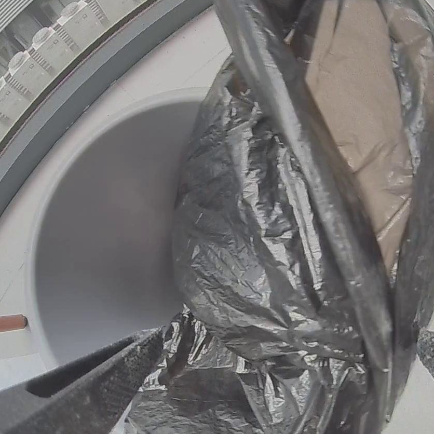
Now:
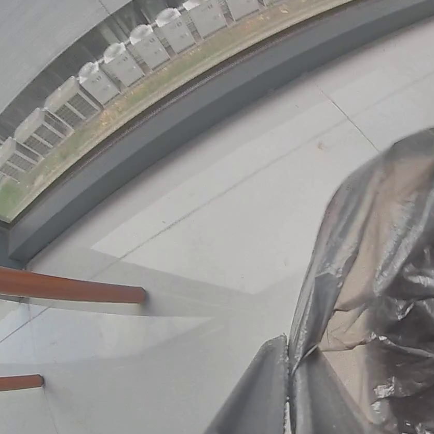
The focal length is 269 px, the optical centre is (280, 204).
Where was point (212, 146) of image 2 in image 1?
[47, 173]
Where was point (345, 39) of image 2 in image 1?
[141, 40]
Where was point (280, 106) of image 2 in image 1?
[94, 120]
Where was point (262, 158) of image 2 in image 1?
hidden
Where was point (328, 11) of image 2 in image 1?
[127, 16]
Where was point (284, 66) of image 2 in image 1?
[89, 82]
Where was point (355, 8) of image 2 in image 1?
[151, 6]
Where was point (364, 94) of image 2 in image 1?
[162, 86]
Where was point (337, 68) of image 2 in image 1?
[140, 69]
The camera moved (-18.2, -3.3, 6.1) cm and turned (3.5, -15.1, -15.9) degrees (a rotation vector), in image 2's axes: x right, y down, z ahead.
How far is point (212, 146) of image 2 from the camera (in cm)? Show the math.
Match in image 1: (47, 173)
Lens distortion: too large to triangulate
Depth by eye ≈ 47.9 cm
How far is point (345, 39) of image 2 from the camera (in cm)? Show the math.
Match in image 1: (141, 40)
Lens distortion: too large to triangulate
Depth by eye ≈ 46.9 cm
